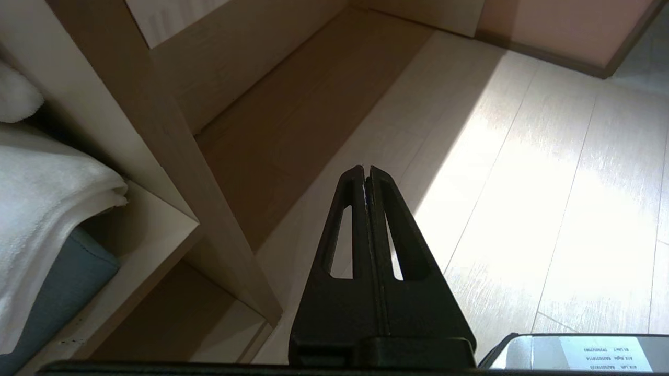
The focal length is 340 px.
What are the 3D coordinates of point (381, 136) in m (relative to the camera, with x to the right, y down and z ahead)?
(0.134, -0.162, 0.996)

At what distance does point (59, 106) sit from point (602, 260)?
3.310 feet

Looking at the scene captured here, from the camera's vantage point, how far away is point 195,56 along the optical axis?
88.1 centimetres

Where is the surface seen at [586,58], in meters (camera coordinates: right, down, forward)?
(0.840, -0.446, 1.124)

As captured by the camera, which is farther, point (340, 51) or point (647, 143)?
point (340, 51)

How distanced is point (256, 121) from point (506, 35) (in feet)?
3.08

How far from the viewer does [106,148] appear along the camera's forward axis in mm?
332

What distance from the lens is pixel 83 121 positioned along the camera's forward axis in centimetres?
30.0

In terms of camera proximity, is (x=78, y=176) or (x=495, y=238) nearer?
(x=78, y=176)

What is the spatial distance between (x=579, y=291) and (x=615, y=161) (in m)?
0.44

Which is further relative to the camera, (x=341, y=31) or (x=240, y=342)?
(x=341, y=31)

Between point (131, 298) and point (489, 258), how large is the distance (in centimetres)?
71.8

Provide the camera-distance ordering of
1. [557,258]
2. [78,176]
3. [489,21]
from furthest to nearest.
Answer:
[489,21] → [557,258] → [78,176]

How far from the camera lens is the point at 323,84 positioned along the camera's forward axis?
1129 millimetres

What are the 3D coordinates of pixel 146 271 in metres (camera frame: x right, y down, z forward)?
(-0.178, 0.075, 0.314)

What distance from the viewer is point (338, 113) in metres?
1.05

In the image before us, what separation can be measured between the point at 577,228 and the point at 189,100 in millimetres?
1053

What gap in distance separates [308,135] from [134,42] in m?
0.80

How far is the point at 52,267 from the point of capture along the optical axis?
0.25 m

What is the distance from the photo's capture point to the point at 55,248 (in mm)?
242

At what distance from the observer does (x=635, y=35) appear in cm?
101.2

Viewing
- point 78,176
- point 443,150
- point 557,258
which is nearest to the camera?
point 78,176

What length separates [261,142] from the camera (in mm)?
989
